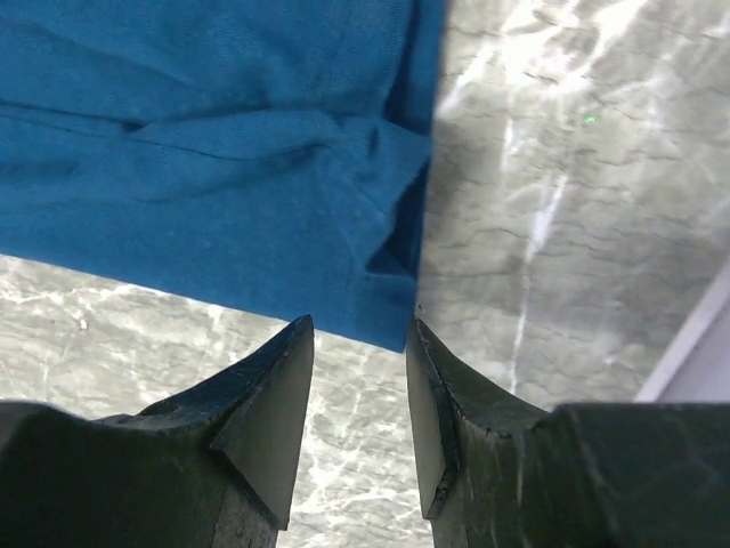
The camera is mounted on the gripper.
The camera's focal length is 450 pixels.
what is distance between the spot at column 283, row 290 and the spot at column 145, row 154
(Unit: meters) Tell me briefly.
It's about 0.075 metres.

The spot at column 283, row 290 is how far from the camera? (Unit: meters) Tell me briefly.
Its depth is about 0.191 metres.

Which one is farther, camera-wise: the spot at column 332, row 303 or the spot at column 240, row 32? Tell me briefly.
The spot at column 332, row 303 is further.

